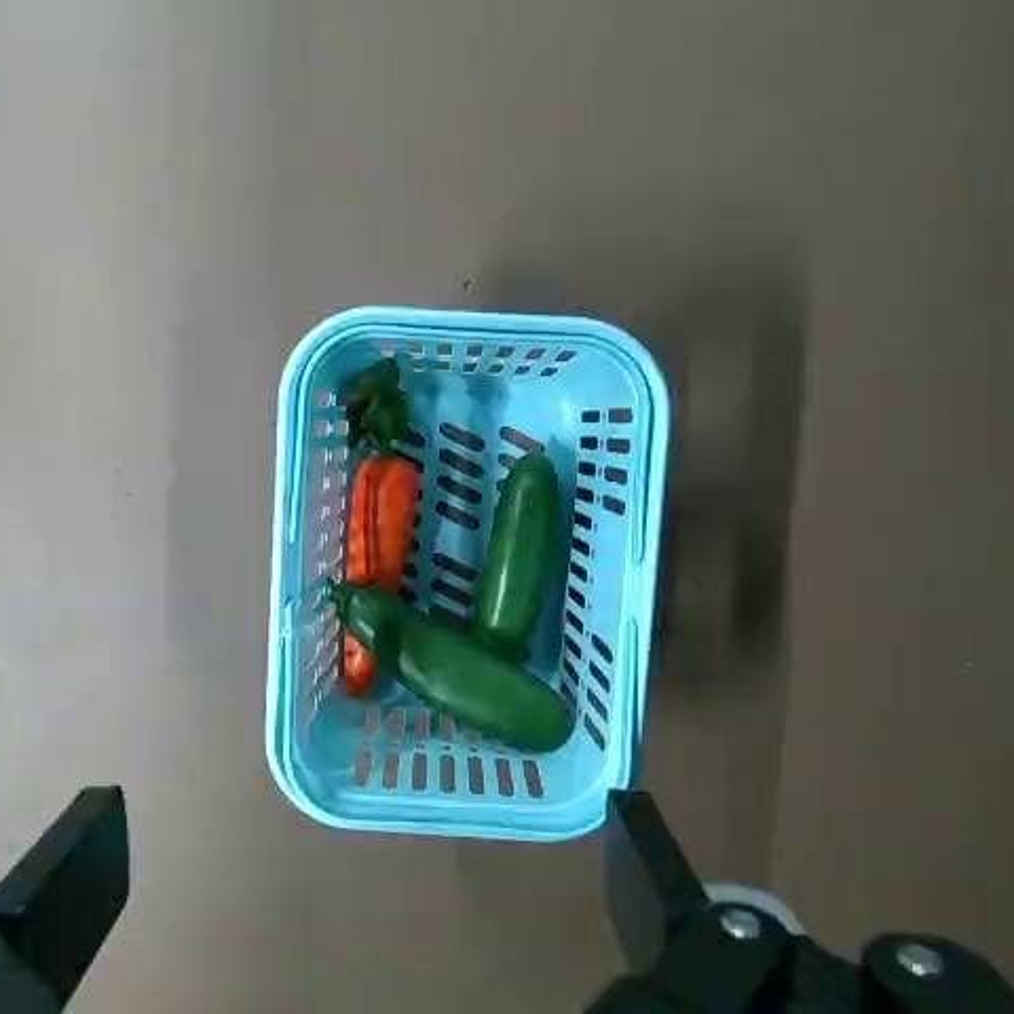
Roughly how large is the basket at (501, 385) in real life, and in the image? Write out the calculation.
Real size: about 27.1 cm
Edge pixels: (451, 835), (479, 312)
Size in pixels = sqrt((479 - 451)^2 + (835 - 312)^2) = 524 px
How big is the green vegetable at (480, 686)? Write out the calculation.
Real size: about 16.3 cm
Edge pixels: (338, 610), (567, 734)
Size in pixels = sqrt((567 - 338)^2 + (734 - 610)^2) = 260 px
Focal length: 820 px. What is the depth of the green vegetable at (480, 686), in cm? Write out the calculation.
Distance from the camera = focal length * real size / size in pixels = 820 * 16.3 / 260 = 51.4 cm
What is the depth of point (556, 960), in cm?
60.8
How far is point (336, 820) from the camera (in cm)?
42.6
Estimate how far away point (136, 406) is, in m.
0.570
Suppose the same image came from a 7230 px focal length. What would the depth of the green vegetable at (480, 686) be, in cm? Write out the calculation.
Distance from the camera = focal length * real size / size in pixels = 7230 * 16.3 / 260 = 453.3 cm
